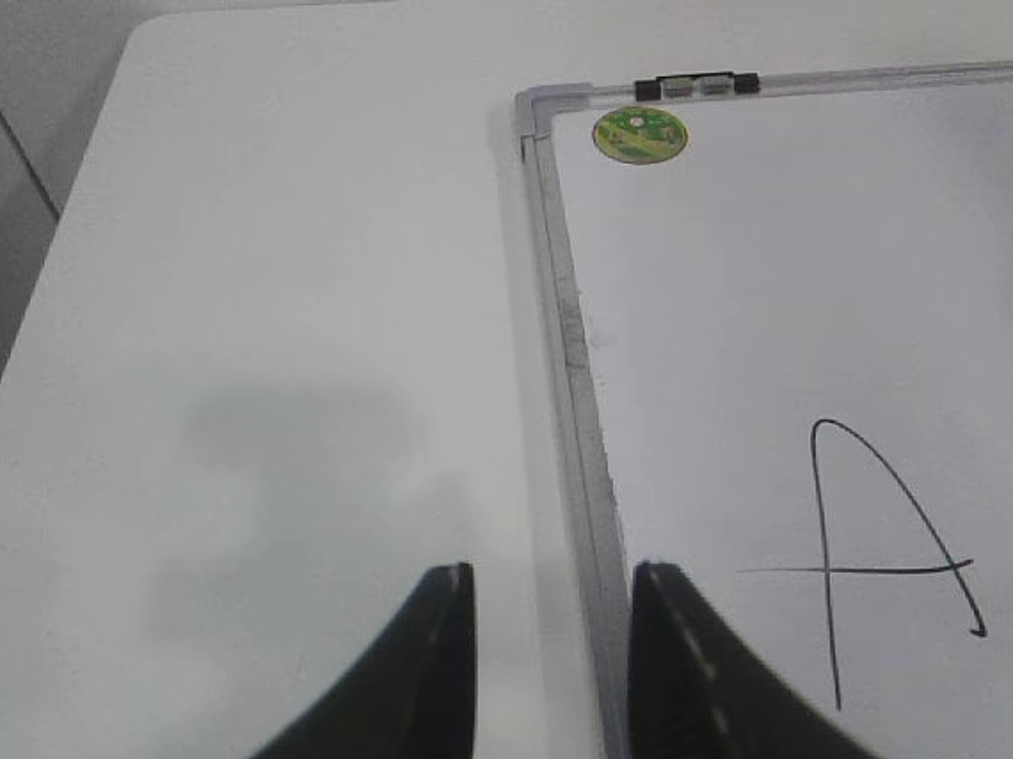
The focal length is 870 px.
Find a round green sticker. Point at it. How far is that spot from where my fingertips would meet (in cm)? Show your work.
Where the fingertips would meet: pixel (553, 628), depth ≈ 12.0 cm
Round green sticker: pixel (640, 132), depth ≈ 52.2 cm
Ahead = object depth − fingertip depth = 52.2 − 12.0 = 40.2 cm
Right of the fingertips ≈ 5.9 cm
Down from the fingertips ≈ -19.0 cm
Total distance = √(ahead² + right² + down²) = √(40.2² + 5.9² + (-19.0)²) = 44.9 cm
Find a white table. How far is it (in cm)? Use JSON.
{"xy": [272, 354], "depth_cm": 41.7}
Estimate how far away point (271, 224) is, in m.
0.476
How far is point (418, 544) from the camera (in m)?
0.351
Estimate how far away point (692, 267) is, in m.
0.448
